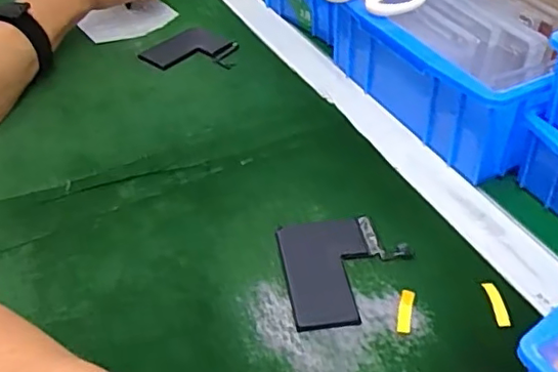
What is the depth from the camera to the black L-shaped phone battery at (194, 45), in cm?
59.6
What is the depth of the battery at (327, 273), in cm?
38.1
